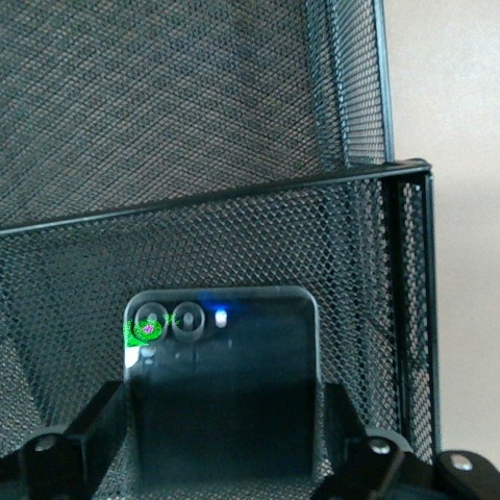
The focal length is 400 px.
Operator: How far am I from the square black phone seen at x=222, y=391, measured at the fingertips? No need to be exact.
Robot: I estimate 0.02m.
